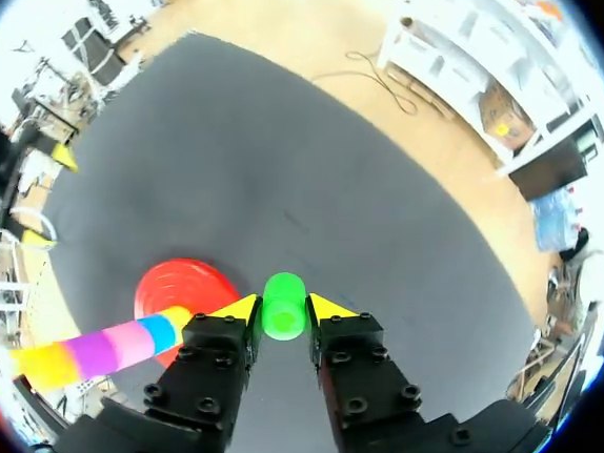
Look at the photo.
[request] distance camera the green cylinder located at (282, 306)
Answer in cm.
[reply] 11.2 cm
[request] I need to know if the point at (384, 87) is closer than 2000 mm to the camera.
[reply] yes
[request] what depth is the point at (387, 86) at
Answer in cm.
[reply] 112.9 cm
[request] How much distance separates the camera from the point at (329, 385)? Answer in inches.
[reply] 2.7 in
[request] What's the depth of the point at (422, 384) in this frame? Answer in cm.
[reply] 23.8 cm
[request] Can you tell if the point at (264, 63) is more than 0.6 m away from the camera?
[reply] no
